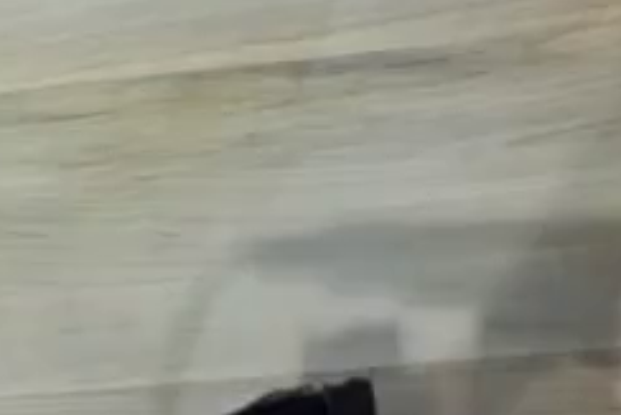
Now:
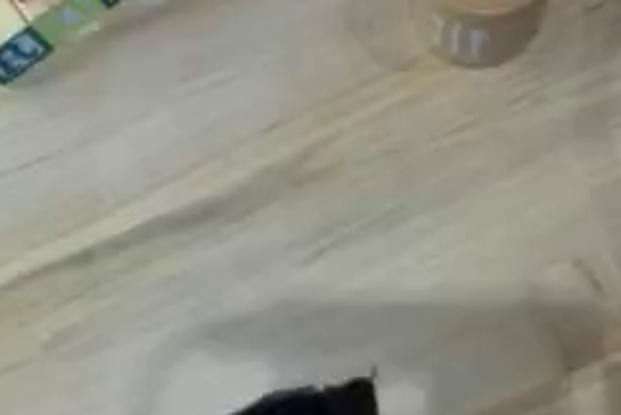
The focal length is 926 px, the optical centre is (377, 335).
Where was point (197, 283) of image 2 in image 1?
[401, 130]
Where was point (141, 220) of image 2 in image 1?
[366, 48]
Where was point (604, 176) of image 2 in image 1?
out of view
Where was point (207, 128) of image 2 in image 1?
out of view
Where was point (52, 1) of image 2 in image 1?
out of view
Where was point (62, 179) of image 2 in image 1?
out of view
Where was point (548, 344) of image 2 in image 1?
out of view
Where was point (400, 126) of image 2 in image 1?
out of view
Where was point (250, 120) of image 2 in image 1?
out of view
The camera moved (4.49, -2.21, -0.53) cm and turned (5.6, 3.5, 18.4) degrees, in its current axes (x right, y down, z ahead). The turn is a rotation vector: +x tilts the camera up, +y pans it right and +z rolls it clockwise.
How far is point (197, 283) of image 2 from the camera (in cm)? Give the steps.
Same point in image 1: (401, 130)
Lens distortion: small
Corrected for the turn = (401, 130) rotated by (-5.6, -3.5, -18.4) degrees = (295, 233)
Parallax in x = 295 - 197 = 98 px
Pixels from centre = 295 - 377 = -82 px
Depth = (focal length × move right - pixels from centre × move ahead) / parallax = (926 × 4.49 - (-82) × (-0.53)) / 98 = (4157.74 - 43.46) / 98 = 4114.28 / 98 = 42.0 cm
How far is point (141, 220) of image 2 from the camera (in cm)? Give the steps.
Same point in image 1: (366, 48)
Lens distortion: small
Corrected for the turn = (366, 48) rotated by (-5.6, -3.5, -18.4) degrees = (237, 168)
Parallax in x = 237 - 141 = 96 px
Pixels from centre = 237 - 377 = -140 px
Depth = (focal length × move right - pixels from centre × move ahead) / parallax = (926 × 4.49 - (-140) × (-0.53)) / 96 = (4157.74 - 74.2) / 96 = 4083.54 / 96 = 42.5 cm
